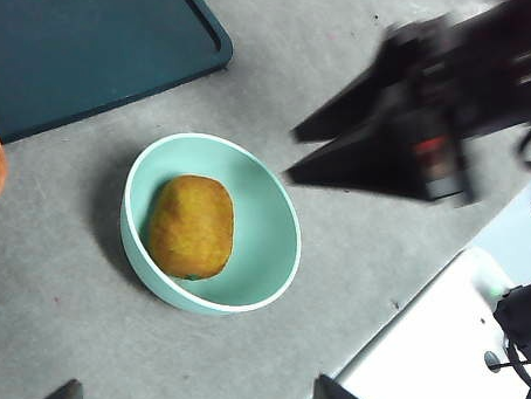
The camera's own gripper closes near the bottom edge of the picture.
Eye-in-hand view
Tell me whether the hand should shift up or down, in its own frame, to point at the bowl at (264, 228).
Down
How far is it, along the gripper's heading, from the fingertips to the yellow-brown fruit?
Approx. 20.9 cm
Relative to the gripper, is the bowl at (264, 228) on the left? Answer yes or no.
No
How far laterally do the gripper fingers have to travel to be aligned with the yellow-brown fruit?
Left by 0.8 cm
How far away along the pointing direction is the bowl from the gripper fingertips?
Approx. 25.3 cm
